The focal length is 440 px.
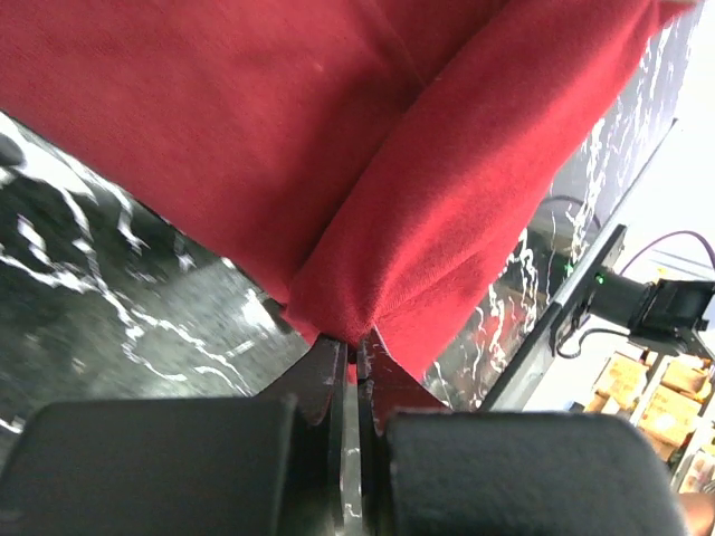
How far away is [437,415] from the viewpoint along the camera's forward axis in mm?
33

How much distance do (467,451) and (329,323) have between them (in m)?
0.094

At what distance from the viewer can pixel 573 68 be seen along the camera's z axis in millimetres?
147

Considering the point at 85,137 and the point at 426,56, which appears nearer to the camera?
the point at 85,137

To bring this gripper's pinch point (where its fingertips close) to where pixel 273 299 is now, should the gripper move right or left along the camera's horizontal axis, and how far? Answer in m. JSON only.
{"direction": "left", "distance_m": 0.034}

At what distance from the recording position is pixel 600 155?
0.423 meters

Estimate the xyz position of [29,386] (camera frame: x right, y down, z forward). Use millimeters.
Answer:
(-95, 33, 125)

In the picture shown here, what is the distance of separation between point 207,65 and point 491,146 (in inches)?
3.61

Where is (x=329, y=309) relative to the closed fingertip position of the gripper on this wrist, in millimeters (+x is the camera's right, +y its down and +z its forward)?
(-7, -8, -24)

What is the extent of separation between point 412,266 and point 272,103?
0.069 metres

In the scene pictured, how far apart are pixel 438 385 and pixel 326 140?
250 mm

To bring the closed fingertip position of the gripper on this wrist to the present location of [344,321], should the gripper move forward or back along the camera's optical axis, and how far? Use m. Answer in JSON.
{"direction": "back", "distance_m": 0.027}

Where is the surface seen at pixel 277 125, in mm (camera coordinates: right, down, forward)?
(-27, -48, 142)

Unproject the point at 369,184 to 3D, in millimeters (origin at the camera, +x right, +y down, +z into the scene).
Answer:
(3, -28, 142)

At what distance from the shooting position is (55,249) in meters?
0.116

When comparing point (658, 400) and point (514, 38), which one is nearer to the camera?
point (514, 38)

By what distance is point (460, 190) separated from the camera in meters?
0.144

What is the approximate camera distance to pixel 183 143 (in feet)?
0.411

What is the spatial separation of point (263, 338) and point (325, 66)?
0.360ft

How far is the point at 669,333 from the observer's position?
49.9 cm

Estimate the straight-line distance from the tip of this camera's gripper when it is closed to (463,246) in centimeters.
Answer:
4.8

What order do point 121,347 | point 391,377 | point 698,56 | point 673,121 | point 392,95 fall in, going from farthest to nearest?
point 673,121
point 698,56
point 392,95
point 121,347
point 391,377

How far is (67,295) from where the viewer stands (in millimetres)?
123

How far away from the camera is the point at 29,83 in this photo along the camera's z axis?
9.8cm

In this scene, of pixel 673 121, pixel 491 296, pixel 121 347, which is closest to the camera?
pixel 121 347

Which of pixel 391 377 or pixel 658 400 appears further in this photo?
pixel 658 400
